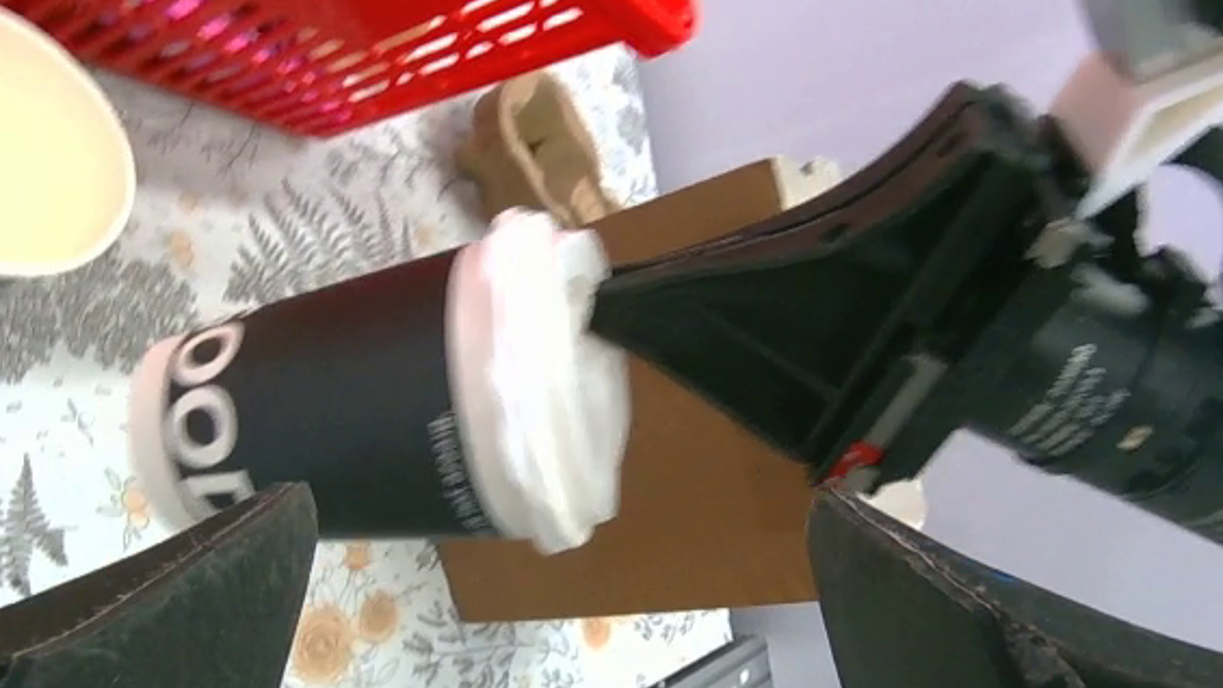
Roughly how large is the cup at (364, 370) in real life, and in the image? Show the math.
Real size ≈ 13.6 cm
Edge pixels: (146, 355), (626, 388)
Size in the image = sqrt((626 - 146)^2 + (388 - 355)^2) = 481 px
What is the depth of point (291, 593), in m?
0.138
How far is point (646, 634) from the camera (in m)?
0.716
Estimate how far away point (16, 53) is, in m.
0.277
